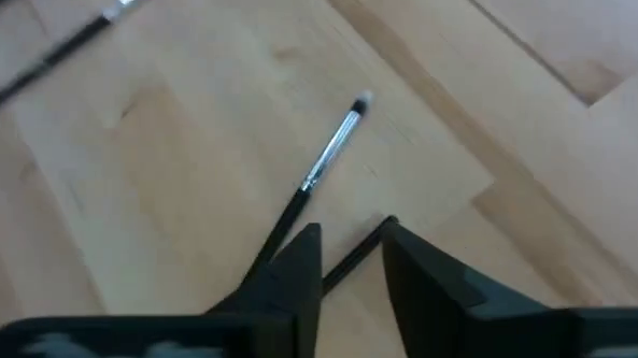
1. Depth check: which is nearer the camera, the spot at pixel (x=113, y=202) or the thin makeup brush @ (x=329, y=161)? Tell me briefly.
The thin makeup brush @ (x=329, y=161) is nearer.
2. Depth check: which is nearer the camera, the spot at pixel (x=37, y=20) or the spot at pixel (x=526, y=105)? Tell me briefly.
The spot at pixel (x=526, y=105) is nearer.
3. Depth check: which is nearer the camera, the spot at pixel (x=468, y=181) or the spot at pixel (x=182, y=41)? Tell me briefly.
The spot at pixel (x=468, y=181) is nearer.
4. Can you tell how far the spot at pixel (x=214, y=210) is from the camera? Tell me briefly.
16.3 cm or so.
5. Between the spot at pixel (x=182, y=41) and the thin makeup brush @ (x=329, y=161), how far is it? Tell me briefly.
Roughly 10.3 cm.
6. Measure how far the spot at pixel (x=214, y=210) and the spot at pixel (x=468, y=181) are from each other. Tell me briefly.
My estimate is 11.1 cm.
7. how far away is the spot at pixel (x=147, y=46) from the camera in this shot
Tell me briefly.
I'd say 18.7 cm.
